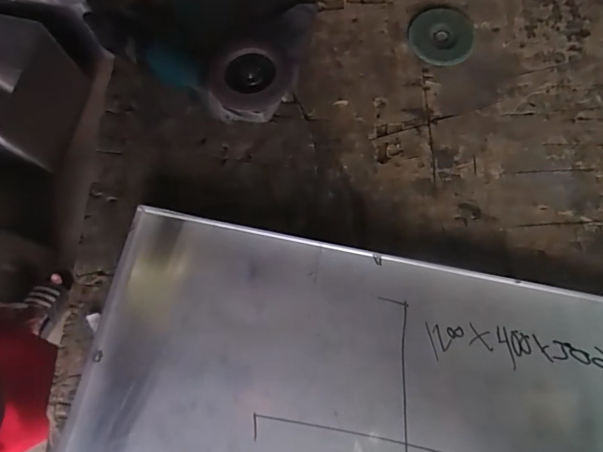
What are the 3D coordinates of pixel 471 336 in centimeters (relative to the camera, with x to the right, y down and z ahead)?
(18.8, 12.2, 47.8)

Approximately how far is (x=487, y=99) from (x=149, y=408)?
556 mm

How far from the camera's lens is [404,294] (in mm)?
491

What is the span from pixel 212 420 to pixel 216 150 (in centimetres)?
32.2

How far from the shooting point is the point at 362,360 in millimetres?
472

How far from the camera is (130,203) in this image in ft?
1.778

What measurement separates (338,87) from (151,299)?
0.362 meters

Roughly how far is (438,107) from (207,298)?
38.2 centimetres

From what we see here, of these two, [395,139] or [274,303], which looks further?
[395,139]

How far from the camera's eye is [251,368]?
47.5cm

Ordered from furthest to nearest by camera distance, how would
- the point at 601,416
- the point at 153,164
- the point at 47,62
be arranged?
the point at 47,62
the point at 153,164
the point at 601,416

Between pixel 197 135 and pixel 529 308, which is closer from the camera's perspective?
pixel 529 308

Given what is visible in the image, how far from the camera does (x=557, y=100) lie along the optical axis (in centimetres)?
56.2

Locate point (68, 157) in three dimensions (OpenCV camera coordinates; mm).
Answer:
(-772, -227, 1424)

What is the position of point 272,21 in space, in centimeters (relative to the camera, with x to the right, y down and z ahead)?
(-3.8, -27.5, 57.8)

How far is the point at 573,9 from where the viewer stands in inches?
23.19

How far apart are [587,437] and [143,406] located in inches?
18.30

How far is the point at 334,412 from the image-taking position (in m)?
0.456

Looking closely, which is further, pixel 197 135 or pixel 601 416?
pixel 197 135

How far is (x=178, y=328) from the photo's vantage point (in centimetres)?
48.9

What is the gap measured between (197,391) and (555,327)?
39.9cm

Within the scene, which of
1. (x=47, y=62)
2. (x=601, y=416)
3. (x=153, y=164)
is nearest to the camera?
(x=601, y=416)

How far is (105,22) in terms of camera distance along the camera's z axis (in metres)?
0.571
